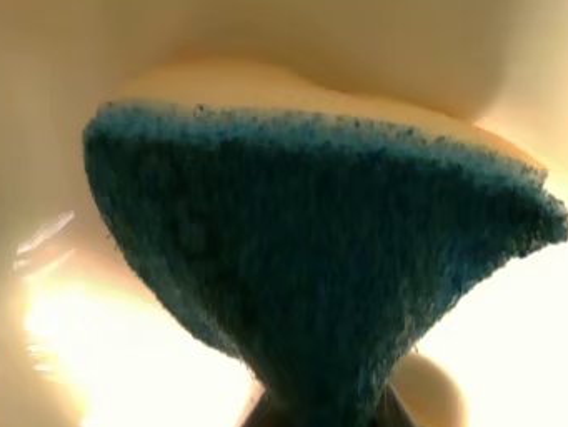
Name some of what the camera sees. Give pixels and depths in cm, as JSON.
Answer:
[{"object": "sponge", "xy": [325, 271], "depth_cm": 7.2}]

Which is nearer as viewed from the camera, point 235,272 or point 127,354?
point 235,272

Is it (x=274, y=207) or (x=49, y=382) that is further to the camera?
(x=49, y=382)

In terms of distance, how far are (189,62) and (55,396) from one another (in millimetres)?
72

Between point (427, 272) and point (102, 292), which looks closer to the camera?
point (427, 272)

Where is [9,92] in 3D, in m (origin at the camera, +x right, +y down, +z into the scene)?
(-0.043, -0.019, 0.087)

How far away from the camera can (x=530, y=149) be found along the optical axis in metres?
0.10

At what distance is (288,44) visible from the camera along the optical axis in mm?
88

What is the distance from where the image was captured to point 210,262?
75mm

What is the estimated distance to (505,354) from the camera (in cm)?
11.2

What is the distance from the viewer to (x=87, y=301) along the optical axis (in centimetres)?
10.4

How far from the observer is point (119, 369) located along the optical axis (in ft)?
0.36

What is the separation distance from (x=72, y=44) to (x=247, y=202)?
3.9 cm

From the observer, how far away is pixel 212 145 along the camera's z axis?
71 millimetres

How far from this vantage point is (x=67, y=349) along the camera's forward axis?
10.8 centimetres

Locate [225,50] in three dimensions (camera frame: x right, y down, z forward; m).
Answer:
(-0.009, -0.026, 0.087)

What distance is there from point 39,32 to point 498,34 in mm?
73

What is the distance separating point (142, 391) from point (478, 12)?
0.314 ft
